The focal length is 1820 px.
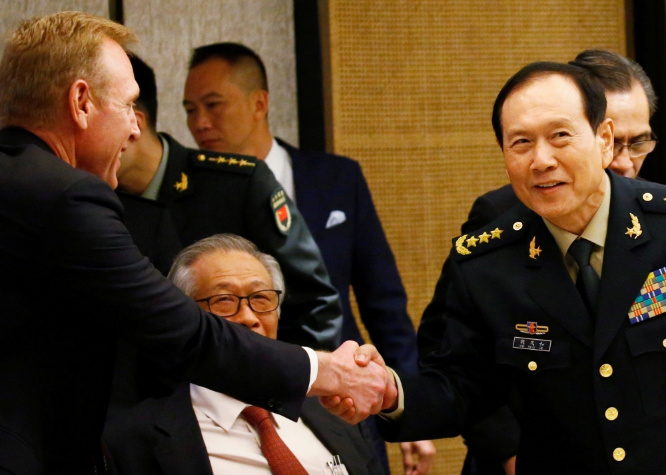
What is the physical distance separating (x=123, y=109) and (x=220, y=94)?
2.84m

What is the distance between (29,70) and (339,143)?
12.4 feet

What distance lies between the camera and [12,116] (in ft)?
11.7

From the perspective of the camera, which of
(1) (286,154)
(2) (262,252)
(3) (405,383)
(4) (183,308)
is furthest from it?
(1) (286,154)

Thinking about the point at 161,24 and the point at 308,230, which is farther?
the point at 161,24

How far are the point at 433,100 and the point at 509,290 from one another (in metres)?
3.54

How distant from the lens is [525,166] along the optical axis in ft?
13.1

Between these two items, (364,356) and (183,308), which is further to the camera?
(364,356)

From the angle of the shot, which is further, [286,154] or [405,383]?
[286,154]

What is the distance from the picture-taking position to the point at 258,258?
5.16m

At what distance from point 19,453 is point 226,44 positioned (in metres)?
3.58

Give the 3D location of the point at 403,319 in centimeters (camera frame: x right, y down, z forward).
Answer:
(25, 29, 634)

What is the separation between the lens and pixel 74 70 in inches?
141

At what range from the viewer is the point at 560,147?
155 inches

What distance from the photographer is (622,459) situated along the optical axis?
3682 mm

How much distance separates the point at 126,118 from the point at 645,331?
1165mm

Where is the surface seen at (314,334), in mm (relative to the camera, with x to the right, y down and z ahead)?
(-54, 287, 5402)

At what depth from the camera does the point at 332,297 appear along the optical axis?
5492mm

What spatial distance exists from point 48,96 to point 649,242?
133 centimetres

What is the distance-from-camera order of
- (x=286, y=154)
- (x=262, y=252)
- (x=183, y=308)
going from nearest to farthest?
1. (x=183, y=308)
2. (x=262, y=252)
3. (x=286, y=154)

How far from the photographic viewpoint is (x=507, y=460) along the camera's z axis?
4.94 m

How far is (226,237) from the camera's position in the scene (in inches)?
203

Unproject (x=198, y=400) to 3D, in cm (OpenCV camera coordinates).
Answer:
(-34, 42, 463)
